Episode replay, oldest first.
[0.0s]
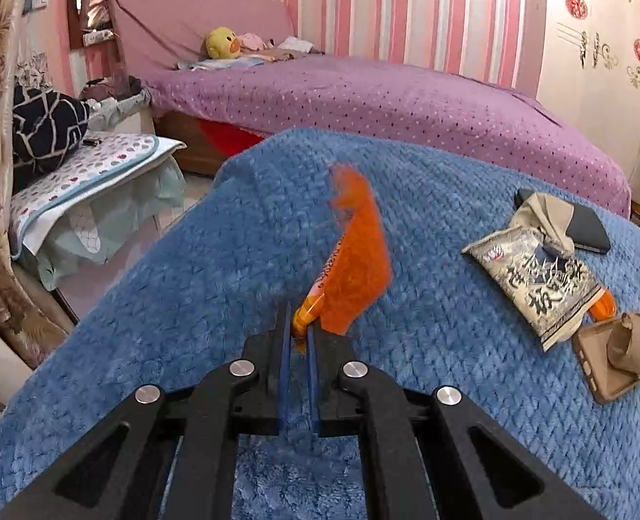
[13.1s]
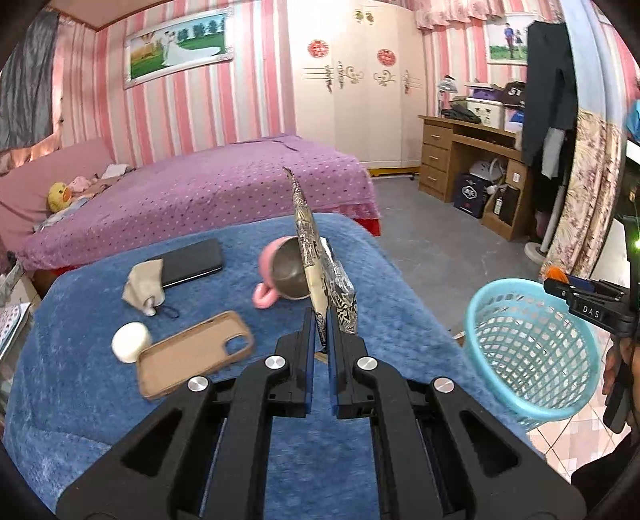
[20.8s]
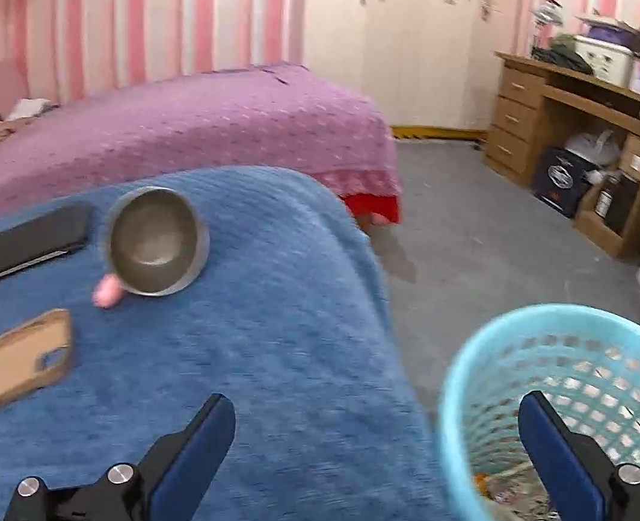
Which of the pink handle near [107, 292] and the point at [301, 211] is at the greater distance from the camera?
the point at [301, 211]
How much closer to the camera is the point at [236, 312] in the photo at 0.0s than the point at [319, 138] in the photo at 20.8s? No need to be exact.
0.78 meters
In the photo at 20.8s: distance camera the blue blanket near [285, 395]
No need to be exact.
approx. 0.19 meters
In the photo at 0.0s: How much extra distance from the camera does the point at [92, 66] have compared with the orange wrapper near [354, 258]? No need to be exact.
approx. 0.78 meters
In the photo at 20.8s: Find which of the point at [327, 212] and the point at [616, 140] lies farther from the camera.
the point at [616, 140]
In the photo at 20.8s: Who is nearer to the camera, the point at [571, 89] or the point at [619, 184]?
the point at [619, 184]
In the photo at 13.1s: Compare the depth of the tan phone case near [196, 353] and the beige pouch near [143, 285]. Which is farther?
the beige pouch
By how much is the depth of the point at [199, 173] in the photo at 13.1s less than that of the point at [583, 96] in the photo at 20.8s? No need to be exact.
0.23 meters
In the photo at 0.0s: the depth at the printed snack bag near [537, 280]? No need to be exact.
approx. 0.20 meters
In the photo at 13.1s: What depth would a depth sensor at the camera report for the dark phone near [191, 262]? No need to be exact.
approx. 0.37 meters
